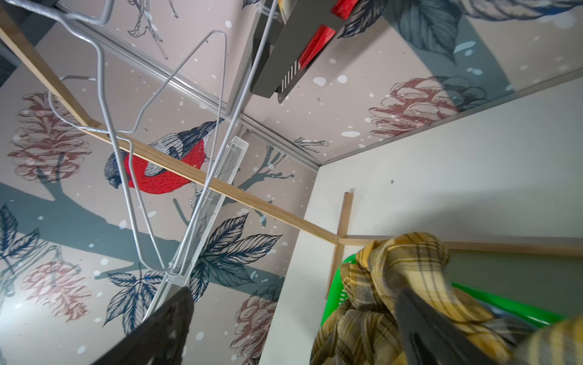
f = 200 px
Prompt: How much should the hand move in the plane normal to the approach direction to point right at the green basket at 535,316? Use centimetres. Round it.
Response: It's 21 cm right and 9 cm down.

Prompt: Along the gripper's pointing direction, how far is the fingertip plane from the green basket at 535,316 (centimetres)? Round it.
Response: 5 cm in the pointing direction.

